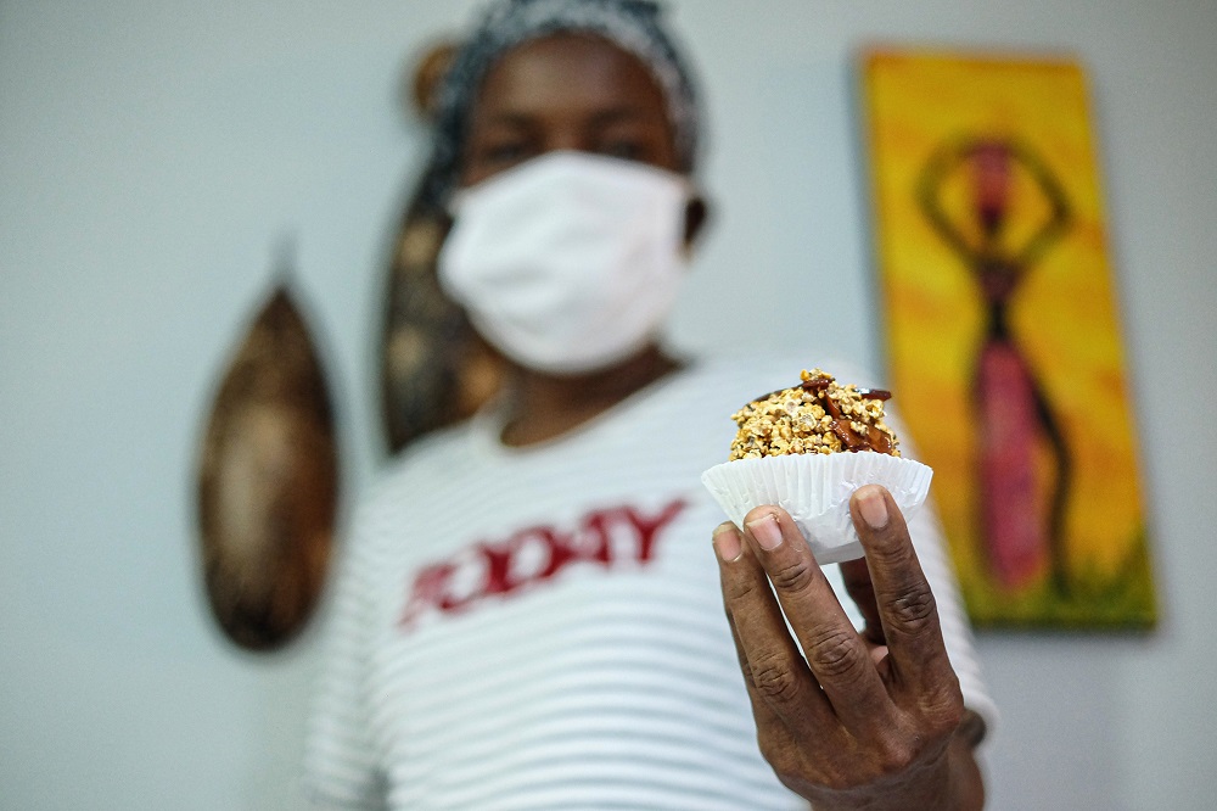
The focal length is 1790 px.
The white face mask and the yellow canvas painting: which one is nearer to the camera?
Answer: The white face mask.
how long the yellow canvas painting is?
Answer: 413 mm.
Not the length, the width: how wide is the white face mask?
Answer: 144 mm.
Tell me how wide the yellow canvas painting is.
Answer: 166 mm.
